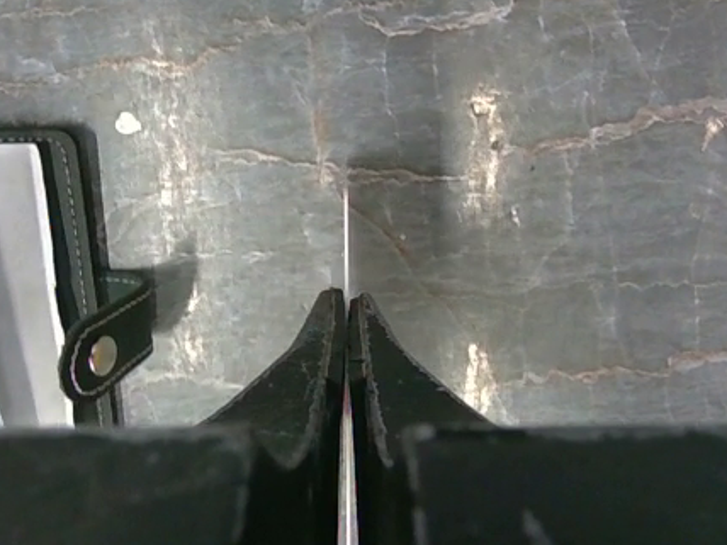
Input: Given the spot at (440, 544) and the spot at (476, 38), return the one farther from the camera. Answer in a sentence.
Output: The spot at (476, 38) is farther.
Input: Is the spot at (580, 379) set back farther from the camera than the spot at (661, 36)? Reply YES or NO.
Output: YES.
Input: What's the camera's distance to the spot at (695, 309)? Give it in cm. Round it. Tell me briefly.
Output: 19 centimeters or so.
